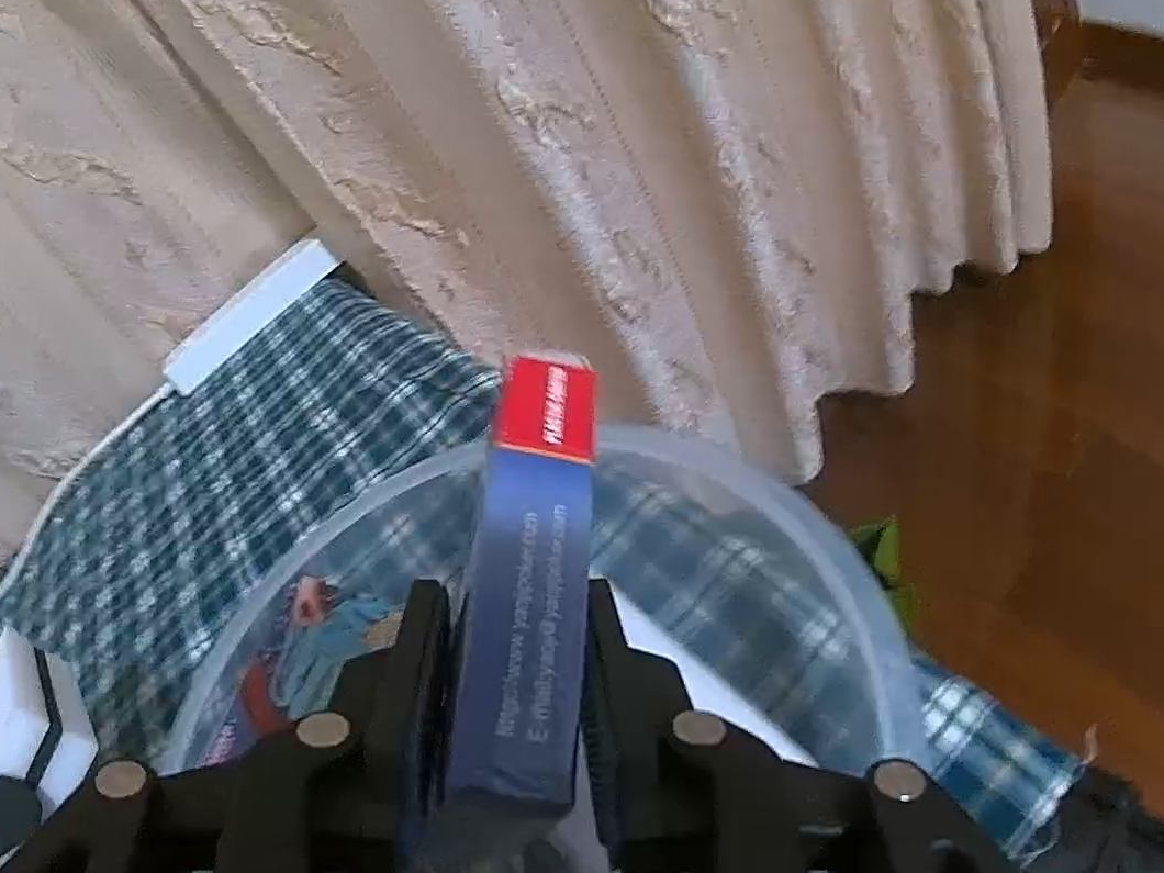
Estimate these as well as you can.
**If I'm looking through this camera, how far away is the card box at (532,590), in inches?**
Estimated at 4.0 in.

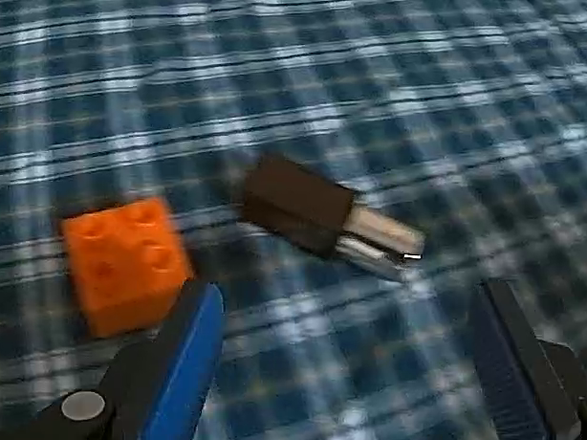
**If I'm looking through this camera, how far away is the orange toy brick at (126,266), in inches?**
Estimated at 5.9 in.

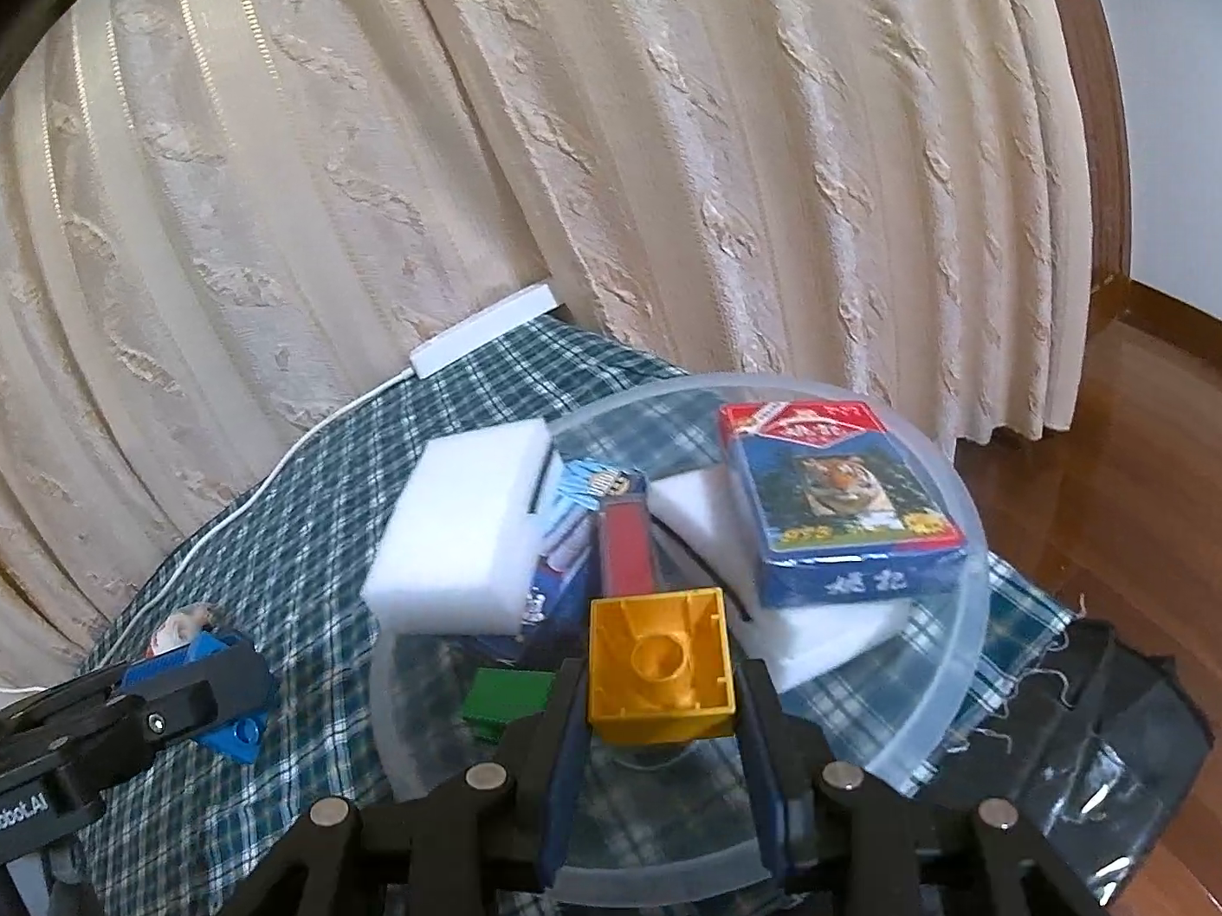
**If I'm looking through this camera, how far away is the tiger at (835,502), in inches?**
Estimated at 5.7 in.

